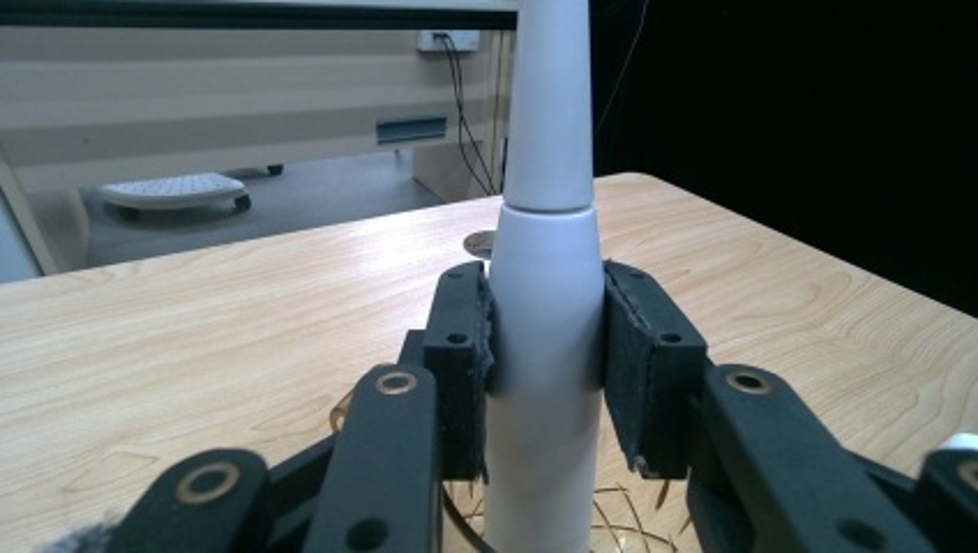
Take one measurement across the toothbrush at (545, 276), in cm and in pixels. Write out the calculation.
Real span ≈ 2.2 cm
Opposite edges: (487, 275), (603, 277)
Apparent span = sqrt((603 - 487)^2 + (277 - 275)^2) = 116 px
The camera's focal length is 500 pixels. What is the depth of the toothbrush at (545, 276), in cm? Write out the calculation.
Distance = focal length * real span / apparent span = 500 * 2.2 / 116 = 9.5 cm
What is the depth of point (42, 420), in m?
0.223
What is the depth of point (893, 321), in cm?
33.9
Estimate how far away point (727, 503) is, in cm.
6.8
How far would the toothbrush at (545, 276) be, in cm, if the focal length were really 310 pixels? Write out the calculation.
Distance = focal length * real span / apparent span = 310 * 2.2 / 116 = 5.9 cm
